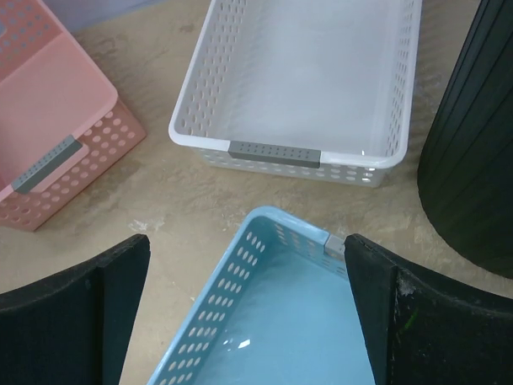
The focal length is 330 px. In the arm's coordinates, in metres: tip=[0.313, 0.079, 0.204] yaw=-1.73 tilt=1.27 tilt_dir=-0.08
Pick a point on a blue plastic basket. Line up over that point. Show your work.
Blue plastic basket: at (270, 333)
Spot straight below the gripper: (294, 291)
Offset right in the picture: about -0.024 m
Offset up in the picture: about -0.038 m
Picture right, in the arm's axes = (cos(yaw), sin(yaw)) = (cos(-1.73), sin(-1.73)) = (-0.159, -0.987)
Picture up, in the arm's axes = (-sin(yaw), cos(yaw)) = (0.987, -0.159)
Move = offset right * picture right + offset up * picture up = -0.024 * (-0.159, -0.987) + (-0.038) * (0.987, -0.159) = (-0.034, 0.030) m
Goal = tip + move = (0.313, 0.079) + (-0.034, 0.030) = (0.279, 0.109) m
Length of the move = sqrt((-0.034)^2 + 0.030^2) = 0.045 m
Already lined up (within 0.02 m)? 0.045 >= 0.02, so no
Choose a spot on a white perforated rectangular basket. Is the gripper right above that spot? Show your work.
White perforated rectangular basket: at (296, 90)
Spot straight below the gripper: (294, 291)
Offset right in the picture: about 0.016 m
Offset up in the picture: about 0.229 m
Picture right, in the arm's axes = (cos(yaw), sin(yaw)) = (cos(-1.73), sin(-1.73)) = (-0.159, -0.987)
Picture up, in the arm's axes = (-sin(yaw), cos(yaw)) = (0.987, -0.159)
Move = offset right * picture right + offset up * picture up = 0.016 * (-0.159, -0.987) + 0.229 * (0.987, -0.159) = (0.223, -0.052) m
Goal = tip + move = (0.313, 0.079) + (0.223, -0.052) = (0.536, 0.027) m
Length of the move = sqrt(0.223^2 + (-0.052)^2) = 0.229 m
Lined up (within 0.02 m)? 0.229 >= 0.02, so no
